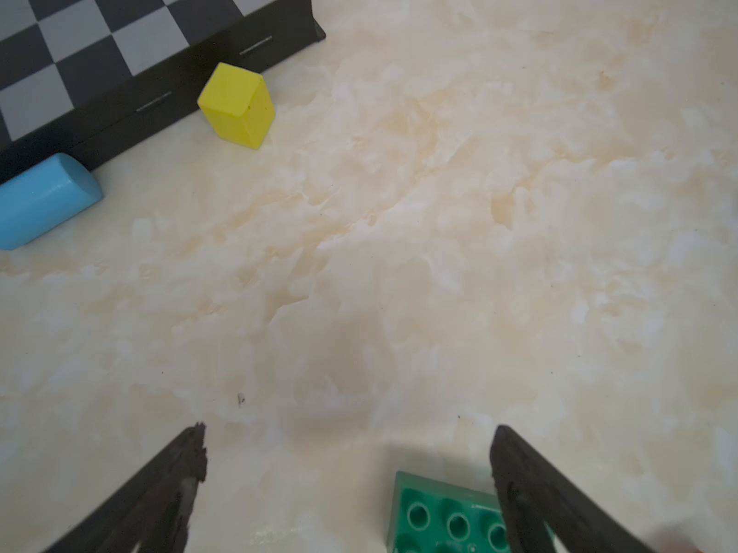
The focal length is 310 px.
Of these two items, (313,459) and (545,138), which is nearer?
(313,459)

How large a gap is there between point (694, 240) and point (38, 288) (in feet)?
1.225

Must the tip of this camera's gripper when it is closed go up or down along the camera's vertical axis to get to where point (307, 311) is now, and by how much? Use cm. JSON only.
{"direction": "up", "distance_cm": 3.1}

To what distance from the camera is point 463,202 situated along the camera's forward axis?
18.6 centimetres

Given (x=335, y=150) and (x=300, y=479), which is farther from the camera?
(x=335, y=150)

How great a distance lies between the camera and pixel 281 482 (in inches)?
5.86

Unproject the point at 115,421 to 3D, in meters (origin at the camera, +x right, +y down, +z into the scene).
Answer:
(-0.132, 0.071, 0.154)

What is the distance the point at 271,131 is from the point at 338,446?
0.180 meters

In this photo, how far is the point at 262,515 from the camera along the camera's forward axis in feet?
0.477

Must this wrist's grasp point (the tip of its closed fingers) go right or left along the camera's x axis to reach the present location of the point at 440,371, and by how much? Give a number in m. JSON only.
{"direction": "right", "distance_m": 0.042}

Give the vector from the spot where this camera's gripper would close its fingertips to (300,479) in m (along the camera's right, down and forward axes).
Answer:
(-0.027, 0.043, 0.053)

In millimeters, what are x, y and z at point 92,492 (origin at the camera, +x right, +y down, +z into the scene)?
(-137, 100, 146)

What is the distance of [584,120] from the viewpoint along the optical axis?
0.201 meters

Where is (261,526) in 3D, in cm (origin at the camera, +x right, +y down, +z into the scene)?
(-5.1, 10.9, 14.4)

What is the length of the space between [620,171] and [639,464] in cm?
14.7

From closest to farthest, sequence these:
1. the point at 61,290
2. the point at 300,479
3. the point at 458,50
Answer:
the point at 300,479 < the point at 61,290 < the point at 458,50

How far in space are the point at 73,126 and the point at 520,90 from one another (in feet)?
0.888

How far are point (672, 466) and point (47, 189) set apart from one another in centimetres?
34.0

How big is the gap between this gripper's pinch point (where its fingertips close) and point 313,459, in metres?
0.069

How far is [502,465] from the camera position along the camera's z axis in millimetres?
93

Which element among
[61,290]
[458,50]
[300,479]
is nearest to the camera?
[300,479]

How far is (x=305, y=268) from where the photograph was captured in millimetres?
175

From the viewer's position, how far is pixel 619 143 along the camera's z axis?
19.7 centimetres

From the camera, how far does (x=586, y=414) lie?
0.522ft

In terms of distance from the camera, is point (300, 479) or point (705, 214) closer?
point (300, 479)

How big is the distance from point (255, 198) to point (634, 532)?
0.798 feet

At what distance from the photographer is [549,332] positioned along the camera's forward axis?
169 mm
